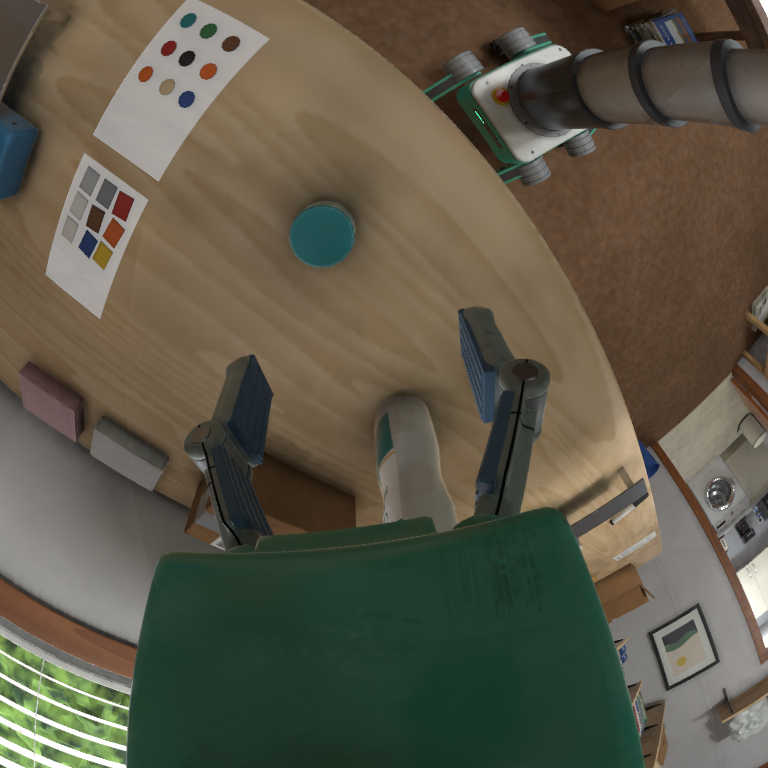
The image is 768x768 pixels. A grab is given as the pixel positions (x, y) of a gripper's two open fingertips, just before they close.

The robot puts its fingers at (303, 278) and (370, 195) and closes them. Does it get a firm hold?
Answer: Yes

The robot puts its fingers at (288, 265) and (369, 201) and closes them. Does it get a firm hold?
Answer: Yes

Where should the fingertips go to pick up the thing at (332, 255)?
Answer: [[285, 213], [364, 246]]

